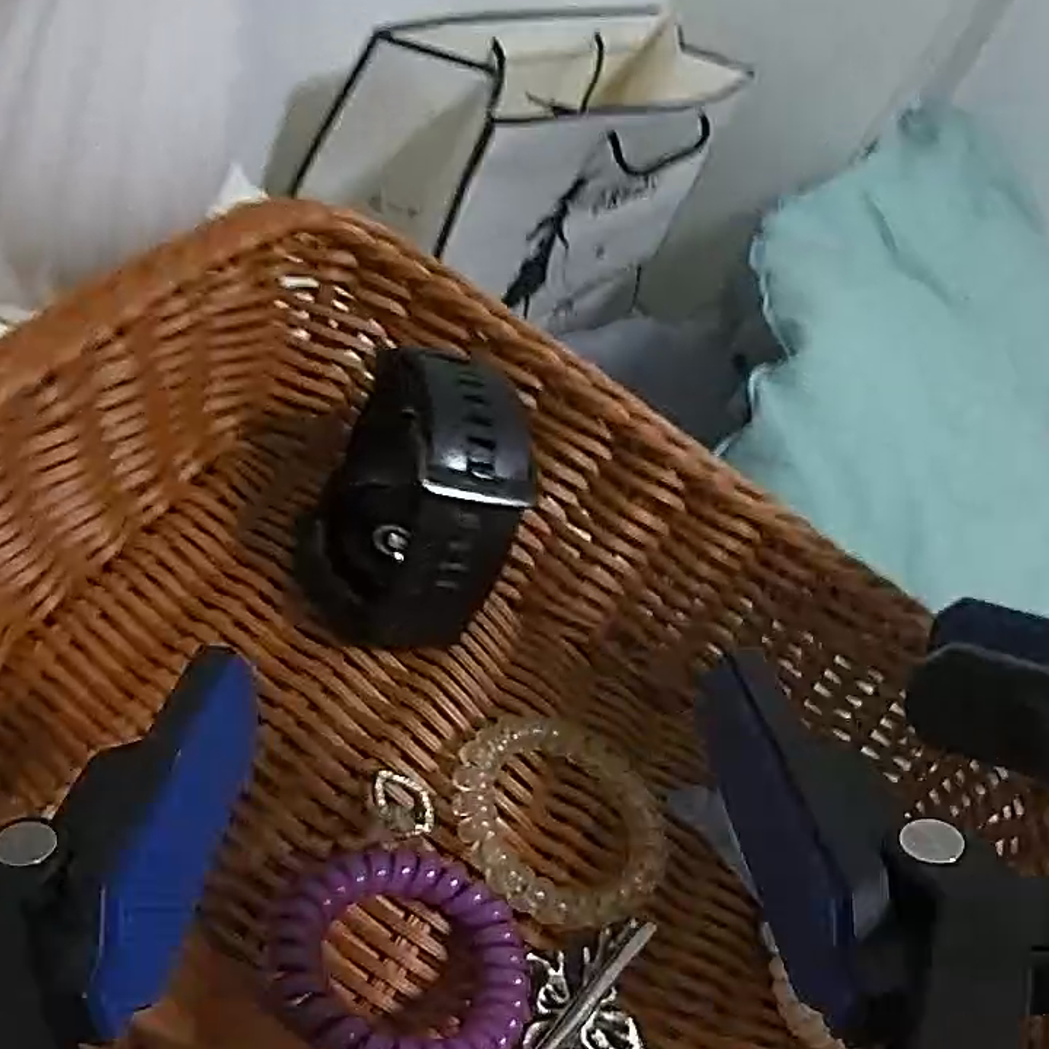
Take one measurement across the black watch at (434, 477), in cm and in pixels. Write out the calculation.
Physical size ~ 7.1 cm
Endpoints: (350, 646), (490, 366)
Size in pixels = sqrt((490 - 350)**2 + (646 - 366)**2) = 313 px
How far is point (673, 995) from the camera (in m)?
0.171
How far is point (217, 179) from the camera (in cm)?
23.6
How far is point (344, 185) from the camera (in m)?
0.452
